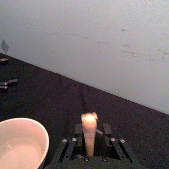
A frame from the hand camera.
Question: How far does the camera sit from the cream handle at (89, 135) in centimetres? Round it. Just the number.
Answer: 14

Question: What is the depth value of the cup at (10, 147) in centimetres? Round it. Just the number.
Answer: 29

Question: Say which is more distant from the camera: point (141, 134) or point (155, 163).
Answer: point (141, 134)

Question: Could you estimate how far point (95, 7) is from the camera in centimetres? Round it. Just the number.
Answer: 41

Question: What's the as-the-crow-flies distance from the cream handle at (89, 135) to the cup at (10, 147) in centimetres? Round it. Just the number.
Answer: 23

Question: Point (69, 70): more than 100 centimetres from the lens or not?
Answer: no

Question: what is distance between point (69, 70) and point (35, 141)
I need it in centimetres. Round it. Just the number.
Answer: 34

